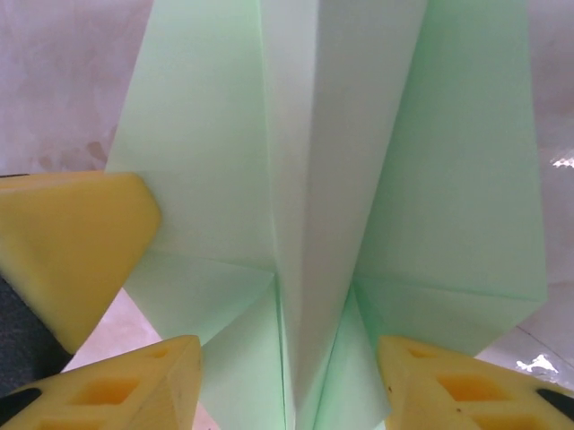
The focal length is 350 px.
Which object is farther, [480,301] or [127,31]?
[127,31]

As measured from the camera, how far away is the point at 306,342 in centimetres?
9.1

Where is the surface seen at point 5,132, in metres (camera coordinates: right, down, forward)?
(-0.139, -0.043, 0.172)

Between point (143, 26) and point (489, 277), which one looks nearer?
point (489, 277)

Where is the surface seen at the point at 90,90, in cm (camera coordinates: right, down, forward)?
(-8.1, -5.2, 14.3)

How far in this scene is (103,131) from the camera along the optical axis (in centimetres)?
14.4

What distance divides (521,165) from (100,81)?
0.488ft

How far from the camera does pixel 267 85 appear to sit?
3.51 inches

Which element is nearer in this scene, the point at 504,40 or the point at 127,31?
the point at 504,40

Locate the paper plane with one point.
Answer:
[332,134]

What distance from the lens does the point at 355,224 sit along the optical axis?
8.8 cm

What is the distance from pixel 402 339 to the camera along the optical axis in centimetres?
8.5

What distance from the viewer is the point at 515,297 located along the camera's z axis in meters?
0.09

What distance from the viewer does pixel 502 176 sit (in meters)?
0.09

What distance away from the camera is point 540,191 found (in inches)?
3.39

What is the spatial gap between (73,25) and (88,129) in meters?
0.04

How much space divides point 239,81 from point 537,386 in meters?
0.09

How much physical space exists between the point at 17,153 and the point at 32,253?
0.475 ft
